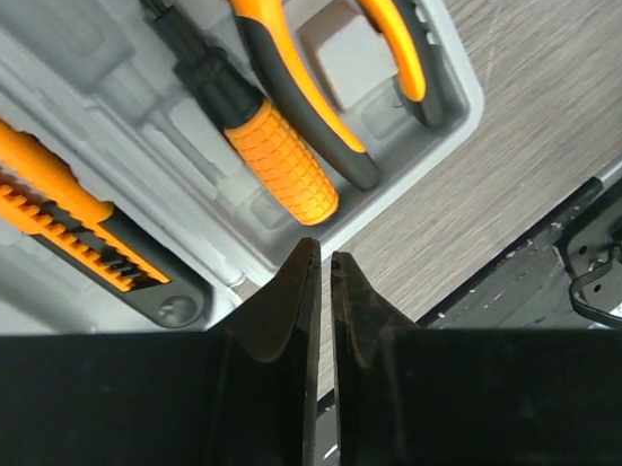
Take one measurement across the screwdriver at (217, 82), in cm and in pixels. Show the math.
True span ≈ 1.7 cm
Edge pixels: (196, 101), (236, 68)
Span in pixels = √((236 − 196)² + (101 − 68)²) = 52 px
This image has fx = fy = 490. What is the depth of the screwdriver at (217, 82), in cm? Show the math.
Depth = focal length × true span / span in pixels = 490 × 1.7 / 52 = 16.0 cm
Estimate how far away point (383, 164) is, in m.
0.21
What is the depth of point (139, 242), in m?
0.17
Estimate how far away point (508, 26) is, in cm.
21.9
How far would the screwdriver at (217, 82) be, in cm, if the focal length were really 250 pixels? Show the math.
Depth = focal length × true span / span in pixels = 250 × 1.7 / 52 = 8.2 cm
